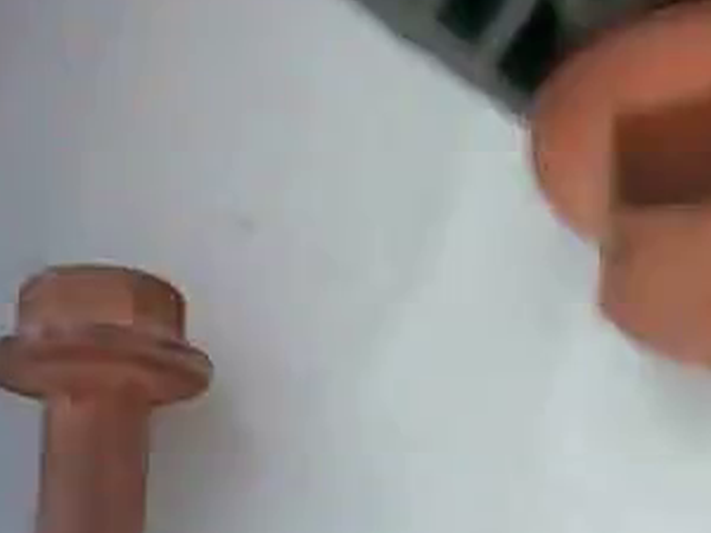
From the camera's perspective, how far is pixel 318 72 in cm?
19.8

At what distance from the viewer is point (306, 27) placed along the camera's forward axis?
0.645 ft

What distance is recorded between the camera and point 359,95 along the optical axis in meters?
0.198

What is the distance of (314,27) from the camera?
19.7 cm

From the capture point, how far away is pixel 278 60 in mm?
198
